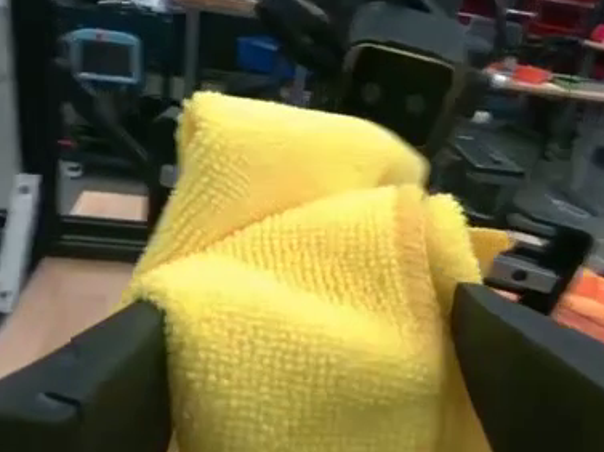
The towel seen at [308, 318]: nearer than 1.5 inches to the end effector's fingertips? Yes.
